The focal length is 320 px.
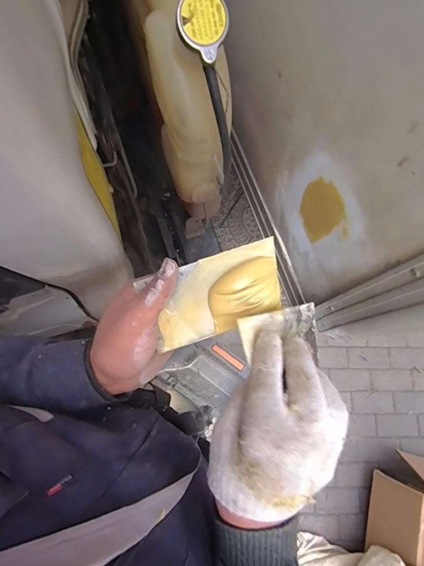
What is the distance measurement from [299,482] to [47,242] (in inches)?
10.40

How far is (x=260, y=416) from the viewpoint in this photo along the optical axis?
234mm

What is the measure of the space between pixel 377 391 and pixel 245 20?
4.872ft

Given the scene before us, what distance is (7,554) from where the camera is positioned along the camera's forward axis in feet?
0.551

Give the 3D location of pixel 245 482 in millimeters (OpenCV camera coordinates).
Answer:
(25, 147, 230)

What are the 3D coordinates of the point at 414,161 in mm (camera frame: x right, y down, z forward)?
(170, -101, 275)

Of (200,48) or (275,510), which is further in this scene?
(200,48)

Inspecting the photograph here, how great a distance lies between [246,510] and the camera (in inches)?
9.64

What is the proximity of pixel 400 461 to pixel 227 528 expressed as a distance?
4.649 feet

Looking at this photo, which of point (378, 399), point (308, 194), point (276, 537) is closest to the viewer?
point (276, 537)

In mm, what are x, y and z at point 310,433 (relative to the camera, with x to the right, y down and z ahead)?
(71, 109, 229)

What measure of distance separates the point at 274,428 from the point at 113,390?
165 mm

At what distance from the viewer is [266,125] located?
1.707 ft

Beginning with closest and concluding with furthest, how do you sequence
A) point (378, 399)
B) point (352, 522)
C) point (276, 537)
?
point (276, 537) → point (352, 522) → point (378, 399)

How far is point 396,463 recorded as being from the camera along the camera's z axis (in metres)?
1.318

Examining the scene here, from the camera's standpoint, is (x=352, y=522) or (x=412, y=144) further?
(x=352, y=522)

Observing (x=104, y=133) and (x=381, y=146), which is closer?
(x=381, y=146)

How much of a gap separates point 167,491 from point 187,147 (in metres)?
0.365

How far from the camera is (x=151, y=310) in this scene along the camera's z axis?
285 millimetres

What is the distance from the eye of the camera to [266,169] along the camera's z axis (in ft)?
1.897

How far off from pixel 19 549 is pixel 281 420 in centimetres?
17.9

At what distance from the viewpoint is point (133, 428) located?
31.2cm

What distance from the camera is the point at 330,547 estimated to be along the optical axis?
4.011 feet
